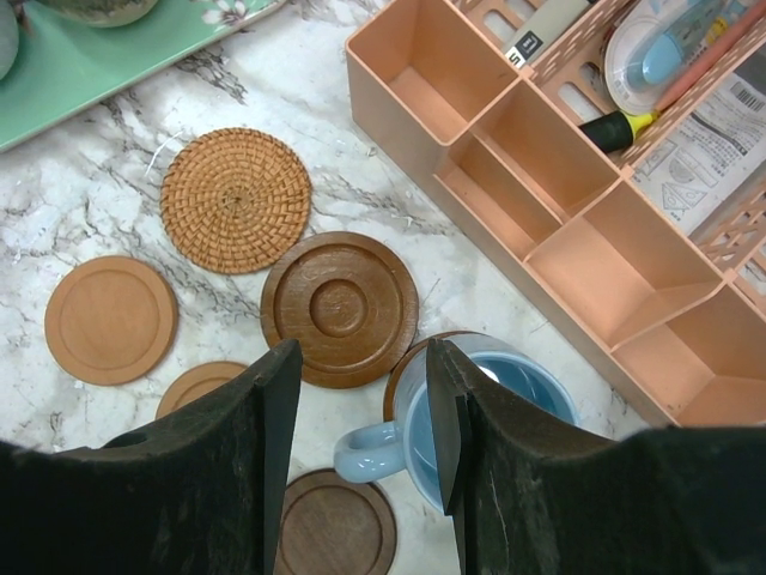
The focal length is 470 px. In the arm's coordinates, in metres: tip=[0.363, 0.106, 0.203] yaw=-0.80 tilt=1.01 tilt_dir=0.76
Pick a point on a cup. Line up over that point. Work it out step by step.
Cup: pixel (376, 452)
Where the gripper would land: (364, 349)
Error right in the image ≈ 0.006 m
Error up in the image ≈ -0.054 m
Image right, in the arm's axes = (cos(yaw), sin(yaw)) = (cos(-0.80), sin(-0.80)) = (0.697, -0.717)
Image up, in the arm's axes = (-sin(yaw), cos(yaw)) = (0.717, 0.697)
Move = error right × image right + error up × image up = 0.006 × (0.697, -0.717) + (-0.054) × (0.717, 0.697) = (-0.035, -0.042) m
Target = tip + move = (0.363, 0.106) + (-0.035, -0.042) = (0.328, 0.064) m
Distance to move = √((-0.035)² + (-0.042)²) = 0.055 m
Lined up before moving (within 0.02 m)? 0.055 ≥ 0.02, so no
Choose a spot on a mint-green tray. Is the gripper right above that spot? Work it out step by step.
Mint-green tray: pixel (73, 65)
Where the gripper would land: (364, 349)
Error right in the image ≈ -0.214 m
Error up in the image ≈ 0.208 m
Image right, in the arm's axes = (cos(yaw), sin(yaw)) = (cos(-0.80), sin(-0.80)) = (0.697, -0.717)
Image up, in the arm's axes = (-sin(yaw), cos(yaw)) = (0.717, 0.697)
Move = error right × image right + error up × image up = -0.214 × (0.697, -0.717) + 0.208 × (0.717, 0.697) = (0.000, 0.298) m
Target = tip + move = (0.363, 0.106) + (0.000, 0.298) = (0.363, 0.404) m
Distance to move = √(0.000² + 0.298²) = 0.298 m
Lined up (within 0.02 m)? 0.298 ≥ 0.02, so no
